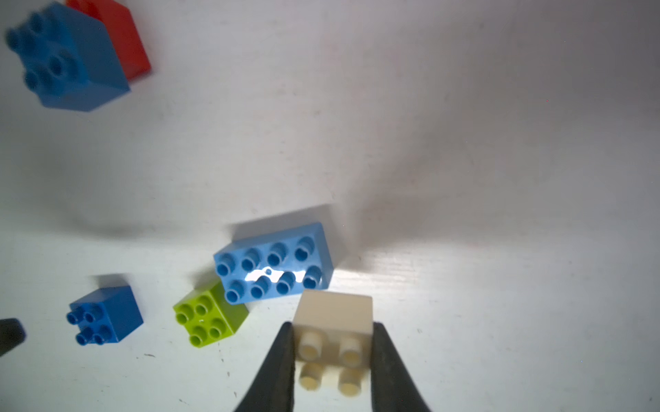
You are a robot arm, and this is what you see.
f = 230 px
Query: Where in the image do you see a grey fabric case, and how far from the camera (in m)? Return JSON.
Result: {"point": null, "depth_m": null}
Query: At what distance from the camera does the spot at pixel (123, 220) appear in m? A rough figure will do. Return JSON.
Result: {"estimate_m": 0.16}
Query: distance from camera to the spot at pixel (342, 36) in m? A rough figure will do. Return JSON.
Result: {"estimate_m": 0.11}
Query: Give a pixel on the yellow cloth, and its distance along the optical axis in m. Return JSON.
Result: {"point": null, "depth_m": null}
